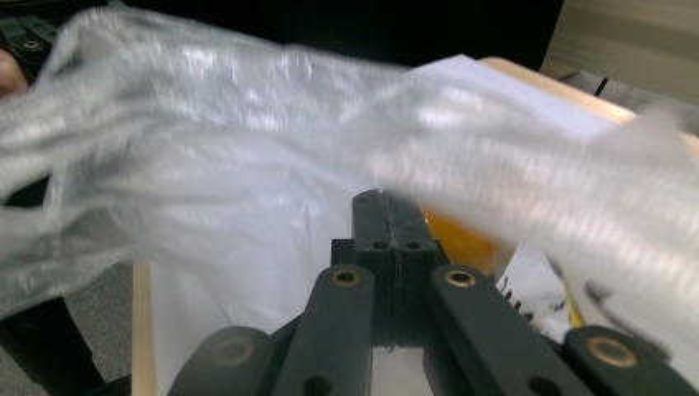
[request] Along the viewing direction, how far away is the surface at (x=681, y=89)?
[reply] 1.26 m
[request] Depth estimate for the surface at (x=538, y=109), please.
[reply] 0.45 m
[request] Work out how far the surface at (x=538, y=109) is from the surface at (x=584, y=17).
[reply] 1.35 m
